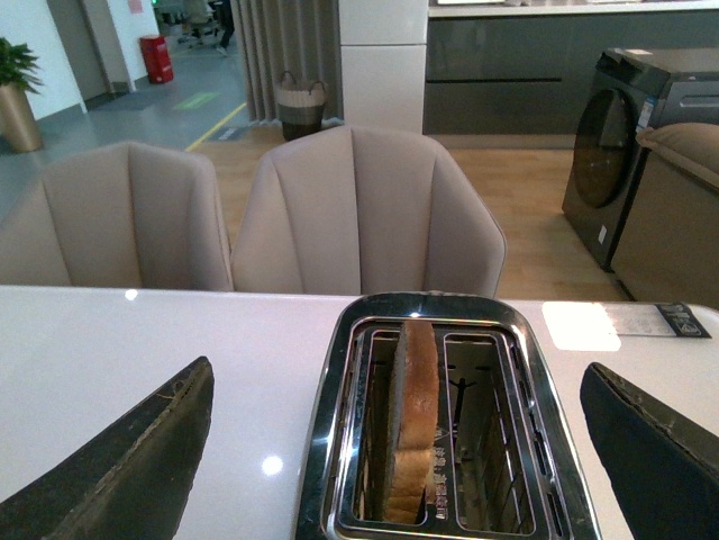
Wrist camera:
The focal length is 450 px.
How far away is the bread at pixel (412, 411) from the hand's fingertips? 13.4 cm.
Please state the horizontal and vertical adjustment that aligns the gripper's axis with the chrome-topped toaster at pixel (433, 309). Right 5.0 cm, then down 13.2 cm.
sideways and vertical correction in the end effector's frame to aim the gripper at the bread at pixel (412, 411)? Right 1.9 cm, then down 10.2 cm.
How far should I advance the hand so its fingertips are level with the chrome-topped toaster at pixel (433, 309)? 21.7 cm.
